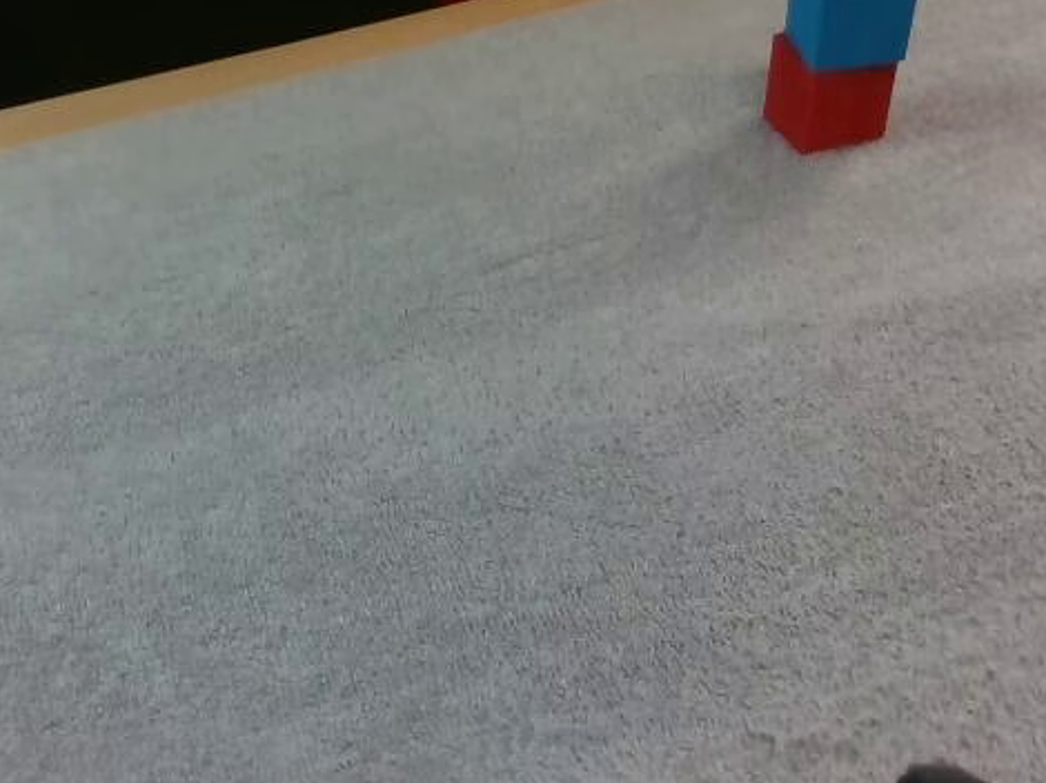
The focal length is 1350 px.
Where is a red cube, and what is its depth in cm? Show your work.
Location: (817, 107)
Endpoints: (769, 89), (889, 110)
Apparent size = √((889 − 769)² + (110 − 89)²) = 122 px
True size ≈ 5.1 cm
Distance from the camera = focal length × true size / apparent size = 1350 × 5.1 / 122 = 56.4 cm
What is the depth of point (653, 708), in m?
0.39
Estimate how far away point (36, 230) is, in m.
0.60
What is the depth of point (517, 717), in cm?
38.6
